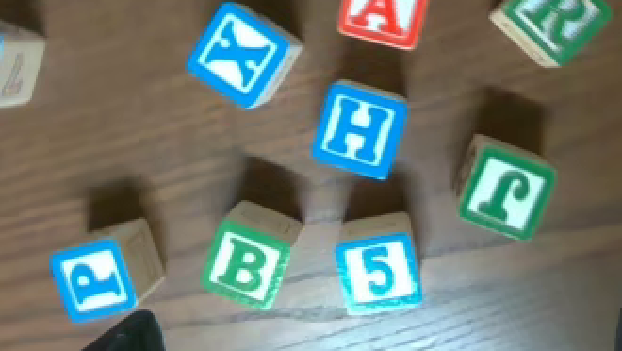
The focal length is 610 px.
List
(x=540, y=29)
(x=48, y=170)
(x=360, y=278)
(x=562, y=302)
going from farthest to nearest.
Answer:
(x=48, y=170) → (x=562, y=302) → (x=360, y=278) → (x=540, y=29)

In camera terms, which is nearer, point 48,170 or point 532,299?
point 532,299

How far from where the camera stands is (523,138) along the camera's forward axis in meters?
0.249

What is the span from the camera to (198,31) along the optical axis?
26.1 centimetres

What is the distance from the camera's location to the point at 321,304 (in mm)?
277

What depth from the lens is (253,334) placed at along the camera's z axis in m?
0.285

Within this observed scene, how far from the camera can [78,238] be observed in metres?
0.288

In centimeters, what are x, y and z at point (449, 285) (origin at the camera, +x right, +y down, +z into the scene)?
(6.1, 4.8, 26.7)

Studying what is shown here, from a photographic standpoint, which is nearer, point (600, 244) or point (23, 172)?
point (600, 244)

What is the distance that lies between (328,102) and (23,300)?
0.176 meters

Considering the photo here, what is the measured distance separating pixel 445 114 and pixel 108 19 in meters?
0.149

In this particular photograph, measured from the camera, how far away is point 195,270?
0.928 ft

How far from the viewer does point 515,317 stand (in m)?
0.265

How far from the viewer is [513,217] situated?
226 millimetres

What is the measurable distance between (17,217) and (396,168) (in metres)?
0.172

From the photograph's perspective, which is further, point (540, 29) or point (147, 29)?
point (147, 29)

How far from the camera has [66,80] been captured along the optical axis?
10.78 inches

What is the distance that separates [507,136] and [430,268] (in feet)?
0.218

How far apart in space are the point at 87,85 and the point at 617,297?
0.810ft

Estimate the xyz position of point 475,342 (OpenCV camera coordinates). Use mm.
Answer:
(74, 74, 270)

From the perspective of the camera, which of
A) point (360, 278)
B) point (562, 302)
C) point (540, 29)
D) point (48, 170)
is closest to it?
point (540, 29)

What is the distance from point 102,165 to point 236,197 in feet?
0.200

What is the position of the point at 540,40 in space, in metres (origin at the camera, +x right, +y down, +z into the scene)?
(0.083, -0.049, 0.212)
